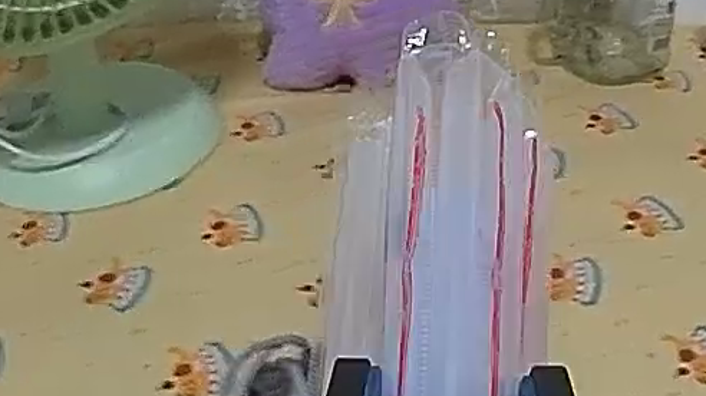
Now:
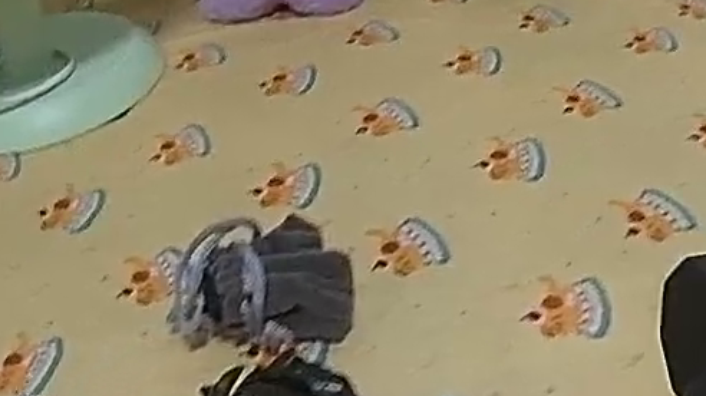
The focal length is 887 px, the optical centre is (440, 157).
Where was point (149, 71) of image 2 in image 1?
[206, 137]
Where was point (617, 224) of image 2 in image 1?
[668, 362]
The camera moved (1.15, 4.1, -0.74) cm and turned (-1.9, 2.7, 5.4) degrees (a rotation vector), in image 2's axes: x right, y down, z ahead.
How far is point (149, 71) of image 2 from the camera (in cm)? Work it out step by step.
In image 1: (206, 137)
Lens distortion: too large to triangulate
Depth by eye ~ 55.6 cm
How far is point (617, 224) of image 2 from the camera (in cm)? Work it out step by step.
In image 1: (668, 362)
Lens distortion: too large to triangulate
Depth by eye ~ 41.0 cm
